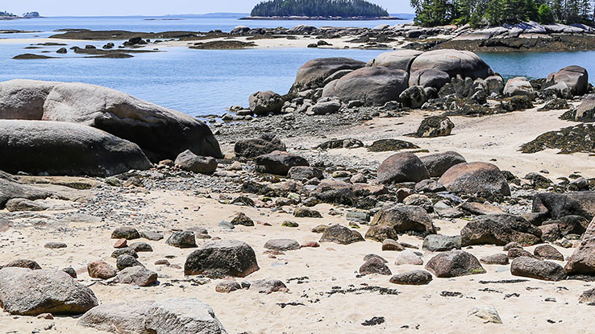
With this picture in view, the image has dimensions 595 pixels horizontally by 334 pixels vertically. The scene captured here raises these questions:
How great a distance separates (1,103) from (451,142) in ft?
44.1

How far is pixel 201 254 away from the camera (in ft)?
32.3

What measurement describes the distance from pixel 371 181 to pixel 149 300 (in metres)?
10.3

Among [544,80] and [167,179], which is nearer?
[167,179]

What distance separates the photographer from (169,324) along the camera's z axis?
289 inches

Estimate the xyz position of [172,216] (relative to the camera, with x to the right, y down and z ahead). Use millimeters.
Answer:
(-2256, 901, 13570)

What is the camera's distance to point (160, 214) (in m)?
13.6

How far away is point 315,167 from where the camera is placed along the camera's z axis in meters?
19.0

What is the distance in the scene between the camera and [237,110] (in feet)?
112

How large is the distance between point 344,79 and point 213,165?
1774 centimetres

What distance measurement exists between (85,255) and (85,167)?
20.9ft

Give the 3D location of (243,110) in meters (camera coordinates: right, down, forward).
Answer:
(-2.40, -2.58, 33.82)

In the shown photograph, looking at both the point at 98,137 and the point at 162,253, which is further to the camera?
the point at 98,137

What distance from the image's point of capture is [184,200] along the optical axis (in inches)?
591

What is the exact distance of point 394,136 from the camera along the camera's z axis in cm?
2589

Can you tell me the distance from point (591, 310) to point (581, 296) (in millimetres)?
373

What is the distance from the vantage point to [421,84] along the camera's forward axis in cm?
3580

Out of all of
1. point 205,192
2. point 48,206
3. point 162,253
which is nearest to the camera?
point 162,253

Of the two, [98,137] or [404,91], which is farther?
[404,91]

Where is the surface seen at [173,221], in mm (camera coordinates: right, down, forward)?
(-2156, 972, 13131)

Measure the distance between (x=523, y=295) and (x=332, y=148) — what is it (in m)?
15.2

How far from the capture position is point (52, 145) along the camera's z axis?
53.4ft

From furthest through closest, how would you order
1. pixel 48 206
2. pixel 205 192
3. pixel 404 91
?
pixel 404 91, pixel 205 192, pixel 48 206
